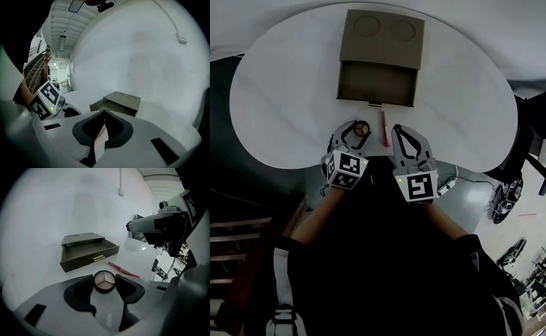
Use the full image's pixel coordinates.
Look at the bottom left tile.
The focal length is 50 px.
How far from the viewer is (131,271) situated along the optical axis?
147mm

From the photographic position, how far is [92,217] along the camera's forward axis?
0.403 metres

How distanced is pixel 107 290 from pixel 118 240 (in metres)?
0.417

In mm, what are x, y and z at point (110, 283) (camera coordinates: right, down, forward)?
(10, 60, 82)

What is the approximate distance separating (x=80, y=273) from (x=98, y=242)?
0.231 metres

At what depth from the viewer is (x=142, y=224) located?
70 mm

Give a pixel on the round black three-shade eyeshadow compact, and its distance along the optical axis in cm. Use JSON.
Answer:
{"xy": [104, 281], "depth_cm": 8.4}

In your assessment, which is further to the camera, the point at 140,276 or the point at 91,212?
the point at 91,212

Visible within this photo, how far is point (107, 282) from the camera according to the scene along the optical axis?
0.083 meters

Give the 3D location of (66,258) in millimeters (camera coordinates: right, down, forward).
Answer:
(-153, 28, 165)

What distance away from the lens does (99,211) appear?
0.403m

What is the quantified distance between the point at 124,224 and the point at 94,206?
48.1cm

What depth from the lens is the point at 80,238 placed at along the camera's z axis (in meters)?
0.243

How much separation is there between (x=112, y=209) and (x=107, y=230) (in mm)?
254

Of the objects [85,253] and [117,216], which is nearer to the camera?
[85,253]

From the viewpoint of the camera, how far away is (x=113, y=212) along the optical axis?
48.0cm

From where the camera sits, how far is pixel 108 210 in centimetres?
44.2

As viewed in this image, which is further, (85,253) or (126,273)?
(85,253)
